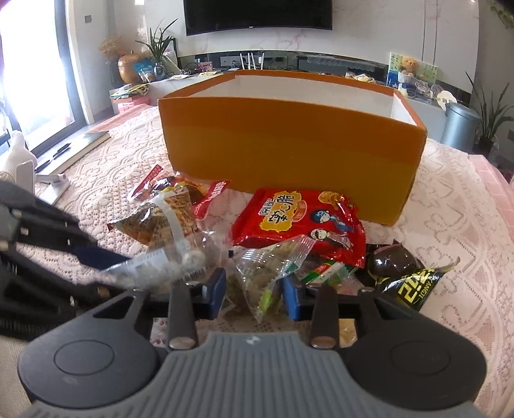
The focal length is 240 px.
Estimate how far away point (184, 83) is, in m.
1.730
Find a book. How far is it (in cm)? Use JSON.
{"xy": [80, 145], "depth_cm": 44.9}
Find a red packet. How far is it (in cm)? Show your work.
Position in the image: (299, 222)
Edges: (240, 214), (365, 232)
Span in the image = sqrt((365 - 240)^2 + (232 - 214)^2) = 126 px
Actual span: about 11.8 cm
Distance = focal length * actual span / span in the image = 240 * 11.8 / 126 = 22.5 cm
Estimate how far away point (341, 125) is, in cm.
19.3
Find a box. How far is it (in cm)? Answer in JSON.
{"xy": [289, 148], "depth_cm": 23.0}
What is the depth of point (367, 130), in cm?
18.6
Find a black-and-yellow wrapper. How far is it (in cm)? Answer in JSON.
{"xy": [405, 273], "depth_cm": 16.0}
